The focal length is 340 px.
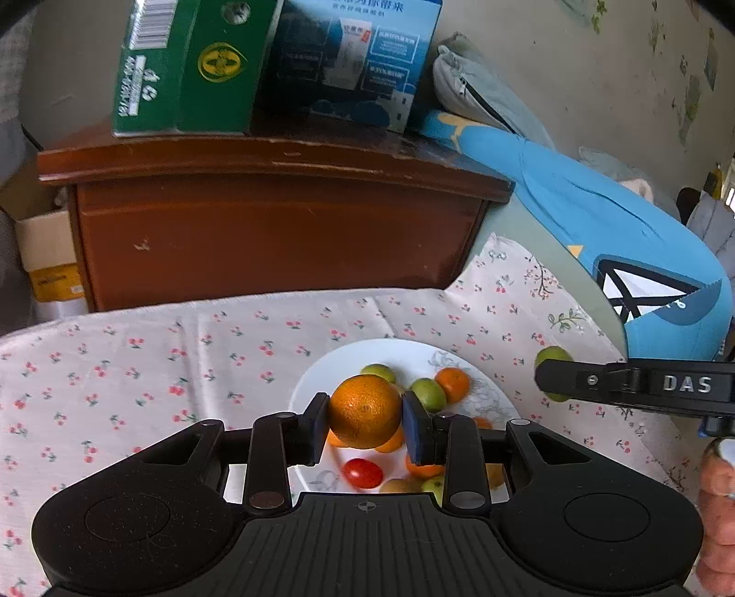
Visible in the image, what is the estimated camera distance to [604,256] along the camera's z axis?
0.921 feet

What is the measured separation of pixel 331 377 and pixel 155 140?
0.24 m

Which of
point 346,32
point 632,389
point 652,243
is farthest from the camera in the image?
point 346,32

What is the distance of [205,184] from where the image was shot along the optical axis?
24.4 cm

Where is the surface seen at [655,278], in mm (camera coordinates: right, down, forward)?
(266, -37, 234)

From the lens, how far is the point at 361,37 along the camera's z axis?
380 mm

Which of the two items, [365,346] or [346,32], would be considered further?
[346,32]

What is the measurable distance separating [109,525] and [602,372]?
0.18 metres

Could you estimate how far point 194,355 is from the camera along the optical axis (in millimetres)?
267

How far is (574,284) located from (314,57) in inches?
18.56

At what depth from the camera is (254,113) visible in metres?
0.37

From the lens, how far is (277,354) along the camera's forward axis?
294mm

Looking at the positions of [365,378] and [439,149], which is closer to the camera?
[365,378]

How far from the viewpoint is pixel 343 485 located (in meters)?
0.21

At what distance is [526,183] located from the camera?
1.152 feet

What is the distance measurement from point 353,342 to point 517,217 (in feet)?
0.83

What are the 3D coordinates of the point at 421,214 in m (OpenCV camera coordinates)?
(0.058, -0.114, 0.363)
